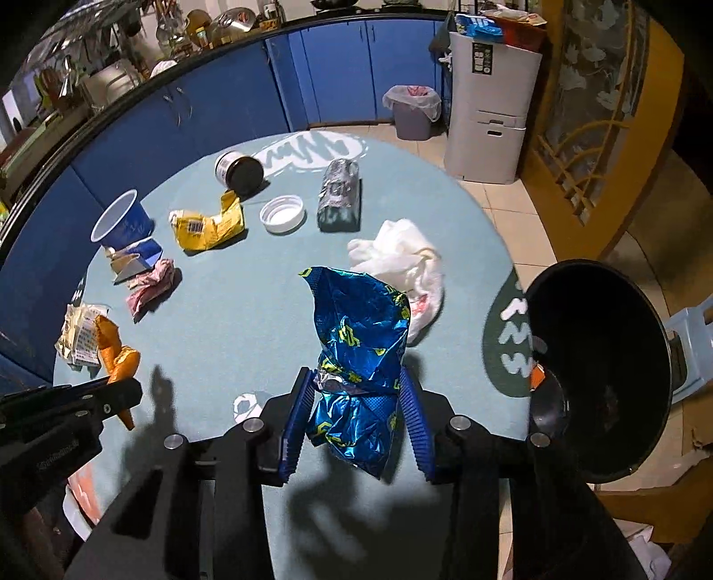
What is the depth value of pixel (473,334)?
(A) 3.9 centimetres (B) 8.1 centimetres (C) 16.6 centimetres
Answer:
(C)
Checking: how far is pixel (346,421) from my camera right now?
(A) 10.1 centimetres (B) 18.0 centimetres
Answer:
(A)
How far is pixel (304,322) from pixel (450,251)?
(A) 12.1 centimetres (B) 17.1 centimetres (C) 8.5 centimetres (D) 6.0 centimetres
Answer:
(A)
Estimate how far from the lens pixel (450,251) is.
(A) 43.5 centimetres (B) 20.0 centimetres
Answer:
(B)
From where this photo was taken, how far away is pixel (332,248)?
(A) 21.3 centimetres (B) 13.2 centimetres
Answer:
(A)
